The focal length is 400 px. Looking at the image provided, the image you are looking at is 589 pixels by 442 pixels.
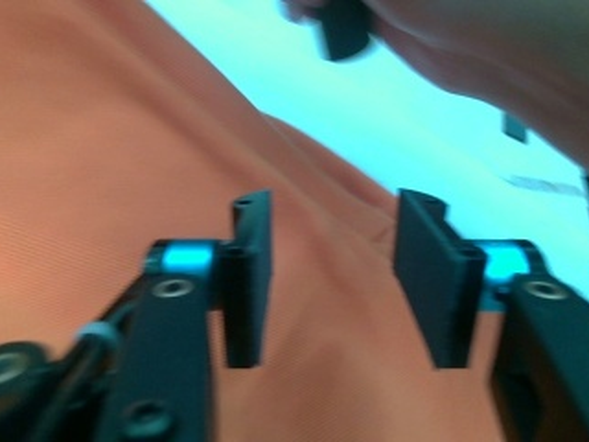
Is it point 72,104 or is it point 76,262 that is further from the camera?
point 72,104

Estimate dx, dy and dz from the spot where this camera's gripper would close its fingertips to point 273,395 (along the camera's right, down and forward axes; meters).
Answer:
(-0.019, 0.060, 0.041)

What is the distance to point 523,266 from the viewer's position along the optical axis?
83 millimetres

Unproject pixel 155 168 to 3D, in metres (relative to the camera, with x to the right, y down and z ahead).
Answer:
(-0.061, -0.023, 0.177)

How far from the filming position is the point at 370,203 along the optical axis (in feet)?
0.678

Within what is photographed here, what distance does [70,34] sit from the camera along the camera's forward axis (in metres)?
0.181

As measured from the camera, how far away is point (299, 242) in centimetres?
18.9

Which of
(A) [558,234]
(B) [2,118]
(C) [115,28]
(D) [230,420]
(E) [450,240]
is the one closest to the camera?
(E) [450,240]

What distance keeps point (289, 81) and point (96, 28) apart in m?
0.115

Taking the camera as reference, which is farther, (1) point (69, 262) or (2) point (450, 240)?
(1) point (69, 262)

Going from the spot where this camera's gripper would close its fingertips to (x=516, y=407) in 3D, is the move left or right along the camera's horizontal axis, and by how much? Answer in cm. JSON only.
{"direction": "right", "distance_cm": 2.8}

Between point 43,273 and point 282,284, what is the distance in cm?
9.2

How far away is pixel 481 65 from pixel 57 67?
0.176 meters

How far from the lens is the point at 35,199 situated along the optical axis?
0.156 metres

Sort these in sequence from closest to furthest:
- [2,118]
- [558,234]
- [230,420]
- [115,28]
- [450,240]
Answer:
[450,240] → [230,420] → [2,118] → [115,28] → [558,234]

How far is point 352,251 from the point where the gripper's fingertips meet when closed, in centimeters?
7.9

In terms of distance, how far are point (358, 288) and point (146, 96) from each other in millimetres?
133

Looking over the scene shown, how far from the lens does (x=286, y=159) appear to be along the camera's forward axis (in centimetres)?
20.3

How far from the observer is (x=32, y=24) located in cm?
17.6

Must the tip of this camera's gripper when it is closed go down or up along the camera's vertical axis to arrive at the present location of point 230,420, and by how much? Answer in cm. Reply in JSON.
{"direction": "down", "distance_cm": 6.5}

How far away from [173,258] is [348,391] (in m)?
0.111

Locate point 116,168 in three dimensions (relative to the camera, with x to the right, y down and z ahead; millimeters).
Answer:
(-76, -22, 171)

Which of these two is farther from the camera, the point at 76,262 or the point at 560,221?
the point at 560,221

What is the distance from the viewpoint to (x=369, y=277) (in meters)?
0.186

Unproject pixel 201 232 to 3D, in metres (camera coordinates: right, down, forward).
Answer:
(-0.040, 0.005, 0.172)

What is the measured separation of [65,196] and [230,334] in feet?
0.362

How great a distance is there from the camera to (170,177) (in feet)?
0.585
